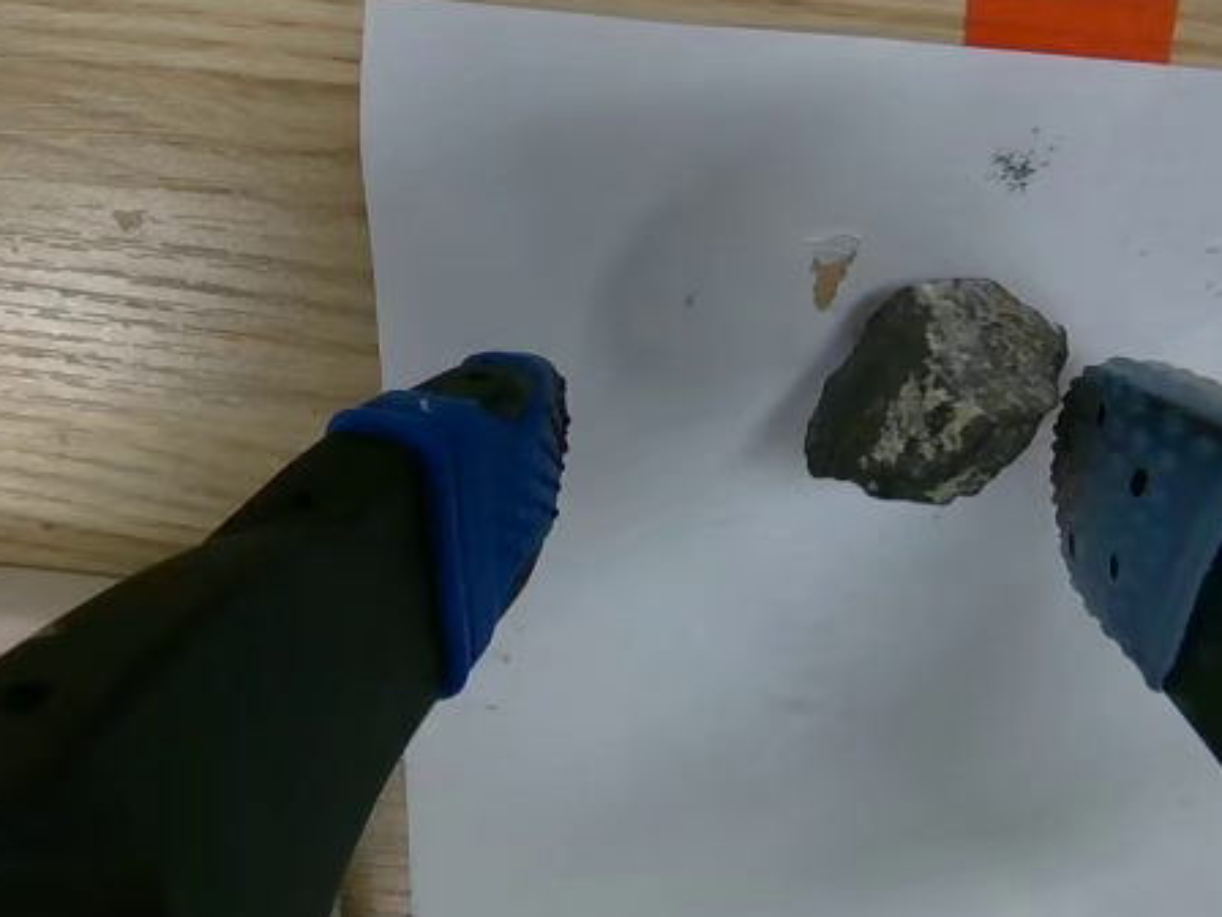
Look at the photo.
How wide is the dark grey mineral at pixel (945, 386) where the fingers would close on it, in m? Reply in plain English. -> Width-wise, the dark grey mineral at pixel (945, 386) comes in at 0.019 m.
